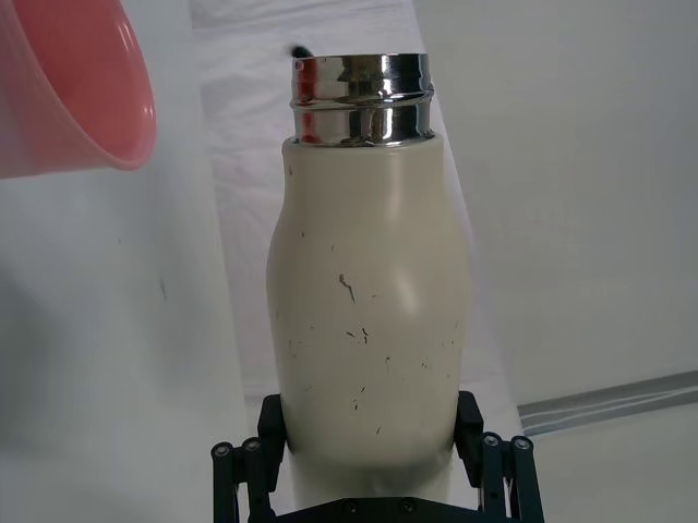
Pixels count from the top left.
The cup lid located at (361, 100) and the spot at (62, 436): which of them is farther from the lens? Reply in plain English. Comparing the cup lid located at (361, 100) with the spot at (62, 436), the object at greater depth is the spot at (62, 436).
Which is the closer of the two, the thermos located at (364, 317) or the spot at (648, 275)? Reply in plain English. The nearer to the camera, of the thermos located at (364, 317) and the spot at (648, 275), is the thermos located at (364, 317).
From the camera, how far is the spot at (100, 232)? Reply in plain English. The spot at (100, 232) lies at roughly 10.0 inches from the camera.
Estimate the camera's range to the spot at (662, 378). Reply in plain English. The range from the camera to the spot at (662, 378) is 29.0 inches.
Which one's further back, the spot at (155, 459) or the spot at (45, 145)? Reply in plain English. Between the spot at (155, 459) and the spot at (45, 145), the greater distance from the camera belongs to the spot at (155, 459).
